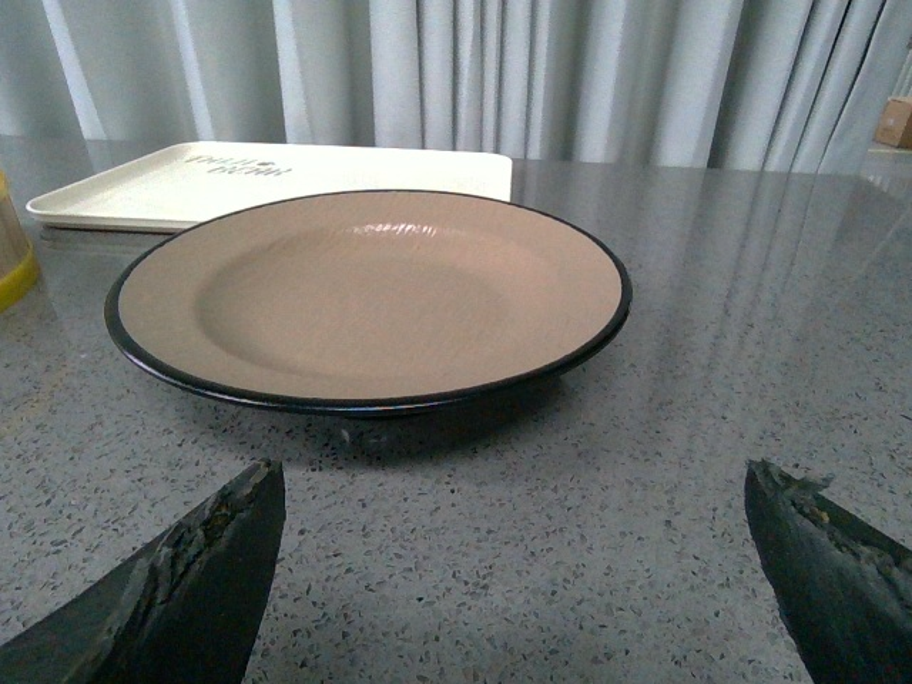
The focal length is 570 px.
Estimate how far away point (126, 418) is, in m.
0.24
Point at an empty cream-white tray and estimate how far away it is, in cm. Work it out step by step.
Pixel: (130, 193)
Edge pixels: (28, 202), (508, 157)
Apparent size = √((508 - 28)² + (202 - 157)²) = 482 px
Real size ≈ 44.3 cm
Distance from the camera = focal length × real size / apparent size = 570 × 44.3 / 482 = 52.4 cm
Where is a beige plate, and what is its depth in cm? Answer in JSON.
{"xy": [372, 292], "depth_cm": 30.3}
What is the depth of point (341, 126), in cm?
70.1
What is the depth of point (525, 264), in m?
0.30
